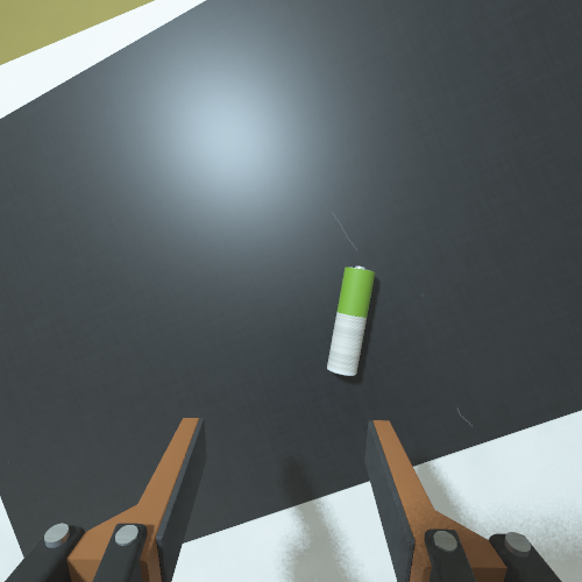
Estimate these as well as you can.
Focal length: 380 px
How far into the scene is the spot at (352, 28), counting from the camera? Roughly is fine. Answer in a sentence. The spot at (352, 28) lies at roughly 19 cm from the camera.
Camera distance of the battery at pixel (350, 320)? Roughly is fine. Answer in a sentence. Measured from the camera, the battery at pixel (350, 320) is 17 cm away.
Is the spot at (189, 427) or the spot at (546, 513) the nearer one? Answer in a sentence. Looking at the spot at (189, 427) and the spot at (546, 513), the camera sits closer to the spot at (189, 427).
